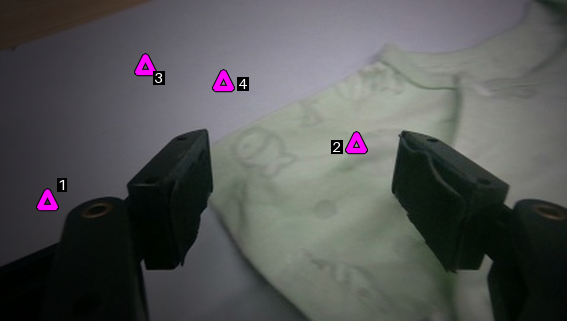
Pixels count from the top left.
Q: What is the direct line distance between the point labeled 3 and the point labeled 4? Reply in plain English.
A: Straight-line distance, the point labeled 3 to the point labeled 4: 4.4 centimetres.
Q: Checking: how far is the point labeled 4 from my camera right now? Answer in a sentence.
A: The depth at the point labeled 4 is 14.4 centimetres.
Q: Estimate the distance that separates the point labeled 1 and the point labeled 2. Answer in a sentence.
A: A straight line from the point labeled 1 to the point labeled 2 would be 13.0 centimetres long.
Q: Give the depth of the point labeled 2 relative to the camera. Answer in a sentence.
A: The distance between the lens and the point labeled 2 is 12.7 centimetres.
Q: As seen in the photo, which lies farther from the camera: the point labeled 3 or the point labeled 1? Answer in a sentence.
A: Comparing the point labeled 1 and the point labeled 3, the more distant object is the point labeled 3.
